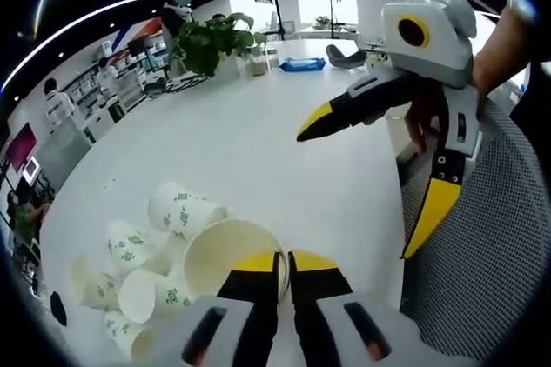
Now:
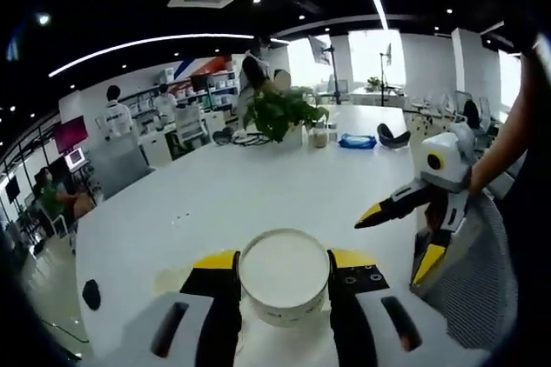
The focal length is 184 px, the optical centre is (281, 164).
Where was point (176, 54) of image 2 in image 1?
[111, 25]
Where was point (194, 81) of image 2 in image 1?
[131, 46]
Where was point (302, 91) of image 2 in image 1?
[233, 19]
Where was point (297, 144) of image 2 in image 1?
[233, 77]
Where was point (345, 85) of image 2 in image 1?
[291, 26]
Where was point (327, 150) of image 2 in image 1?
[268, 76]
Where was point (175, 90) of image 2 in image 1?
[115, 62]
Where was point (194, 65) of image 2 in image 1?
[132, 32]
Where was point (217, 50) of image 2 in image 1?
[154, 10]
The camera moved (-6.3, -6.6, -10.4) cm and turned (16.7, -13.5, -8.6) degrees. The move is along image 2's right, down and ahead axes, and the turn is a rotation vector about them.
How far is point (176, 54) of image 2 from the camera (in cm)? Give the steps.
Same point in image 1: (111, 25)
Lens distortion: too large to triangulate
Depth by eye ≈ 415.4 cm
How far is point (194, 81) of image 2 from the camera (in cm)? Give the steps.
Same point in image 1: (131, 46)
Lens distortion: too large to triangulate
Depth by eye ≈ 349.4 cm
